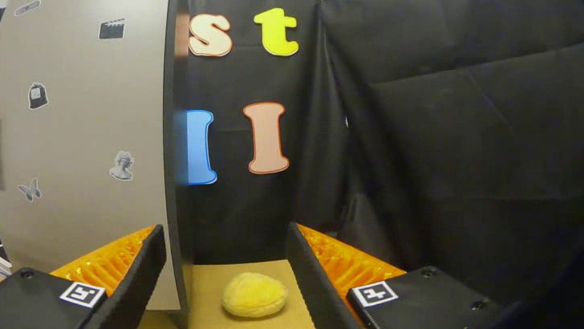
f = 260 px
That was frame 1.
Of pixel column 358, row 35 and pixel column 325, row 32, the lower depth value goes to pixel column 358, row 35.
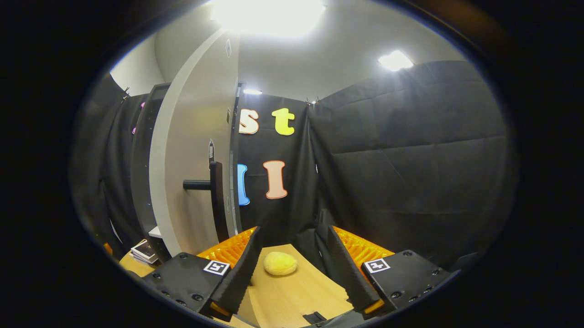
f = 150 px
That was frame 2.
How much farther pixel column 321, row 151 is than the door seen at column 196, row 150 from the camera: 92.3 cm.
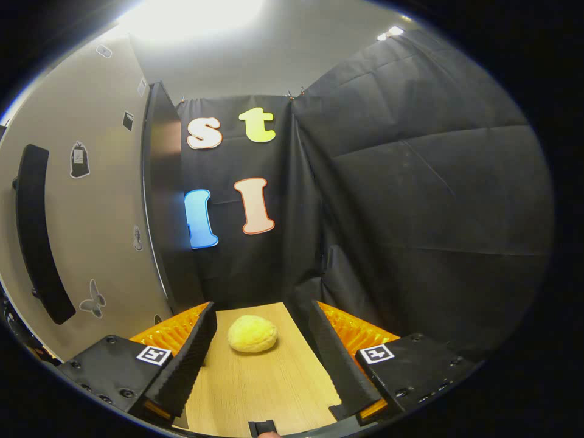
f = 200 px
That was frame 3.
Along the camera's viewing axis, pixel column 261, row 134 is 98.8 cm out.
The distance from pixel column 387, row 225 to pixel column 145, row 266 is 67.8 cm.
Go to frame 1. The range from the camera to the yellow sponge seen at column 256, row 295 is 53.7 cm.
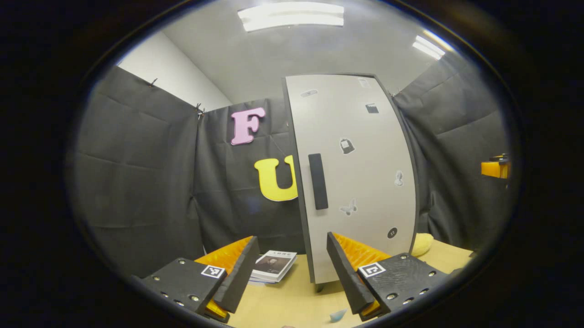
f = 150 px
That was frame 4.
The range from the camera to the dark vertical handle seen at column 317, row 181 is 35.4 cm.
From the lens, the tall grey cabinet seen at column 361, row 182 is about 36.8 cm away.
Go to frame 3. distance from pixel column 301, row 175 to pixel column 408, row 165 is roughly 61.7 cm
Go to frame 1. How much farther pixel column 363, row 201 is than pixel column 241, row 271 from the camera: 19.9 cm.
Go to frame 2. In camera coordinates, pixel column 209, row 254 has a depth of 7.5 cm.
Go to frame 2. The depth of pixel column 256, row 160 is 101.0 cm.
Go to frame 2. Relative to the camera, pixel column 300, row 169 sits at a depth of 114.8 cm.
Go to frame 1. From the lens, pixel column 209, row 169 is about 88.9 cm away.
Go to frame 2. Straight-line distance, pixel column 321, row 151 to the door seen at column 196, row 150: 99.0 cm.
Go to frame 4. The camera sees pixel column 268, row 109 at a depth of 113.9 cm.
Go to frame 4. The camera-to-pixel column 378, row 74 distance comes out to 128.6 cm.
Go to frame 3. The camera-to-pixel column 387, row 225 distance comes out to 60.0 cm.
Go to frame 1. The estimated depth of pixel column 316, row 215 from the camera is 106.5 cm.
